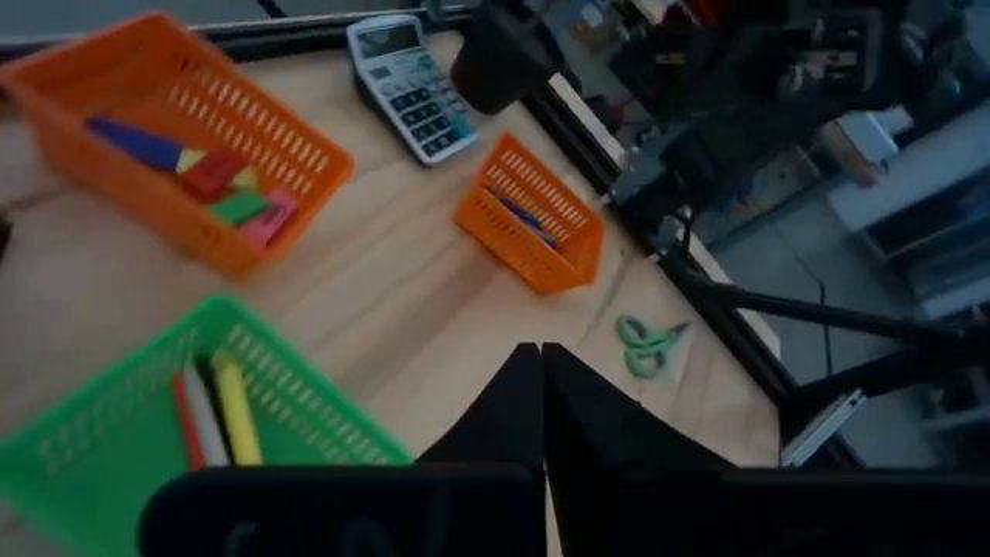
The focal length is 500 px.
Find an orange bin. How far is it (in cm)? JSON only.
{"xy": [143, 75], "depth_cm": 32.2}
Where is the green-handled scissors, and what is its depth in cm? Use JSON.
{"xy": [647, 341], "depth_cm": 58.8}
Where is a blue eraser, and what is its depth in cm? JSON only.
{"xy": [146, 146], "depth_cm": 31.0}
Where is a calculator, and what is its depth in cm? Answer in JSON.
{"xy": [407, 92], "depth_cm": 50.1}
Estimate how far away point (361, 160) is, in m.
0.445
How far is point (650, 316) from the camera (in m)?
0.636
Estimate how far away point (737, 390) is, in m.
0.692
